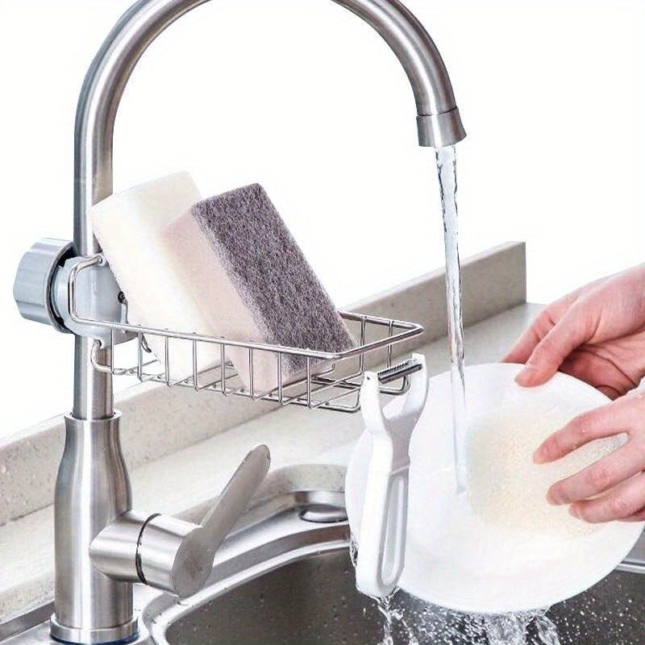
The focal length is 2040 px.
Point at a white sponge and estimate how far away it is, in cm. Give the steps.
Position in the image: (152, 264)
Edge pixels: (133, 189), (183, 377)
Span in the image = √((183 − 133)² + (377 − 189)²) = 195 px
Real span ≈ 11.6 cm
Depth = focal length × real span ÷ span in the image = 2040 × 11.6 ÷ 195 = 121.4 cm
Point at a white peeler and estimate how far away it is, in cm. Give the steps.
Position in the image: (388, 482)
Edge pixels: (376, 596), (414, 354)
Span in the image = √((414 − 376)² + (596 − 354)²) = 245 px
Real span ≈ 14.2 cm
Depth = focal length × real span ÷ span in the image = 2040 × 14.2 ÷ 245 = 118.2 cm
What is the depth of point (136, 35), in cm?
121.2
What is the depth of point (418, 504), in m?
1.475
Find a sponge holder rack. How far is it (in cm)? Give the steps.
Position in the image: (111, 330)
Edge pixels: (14, 294), (405, 388)
Span in the image = √((405 − 14)² + (388 − 294)²) = 402 px
Real span ≈ 24.4 cm
Depth = focal length × real span ÷ span in the image = 2040 × 24.4 ÷ 402 = 123.8 cm
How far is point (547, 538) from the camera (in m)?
1.470
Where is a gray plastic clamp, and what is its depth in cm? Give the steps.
Position in the image: (54, 293)
Edge pixels: (20, 262), (133, 334)
Span in the image = √((133 − 20)² + (334 − 262)²) = 134 px
Real span ≈ 8.2 cm
Depth = focal length × real span ÷ span in the image = 2040 × 8.2 ÷ 134 = 124.8 cm
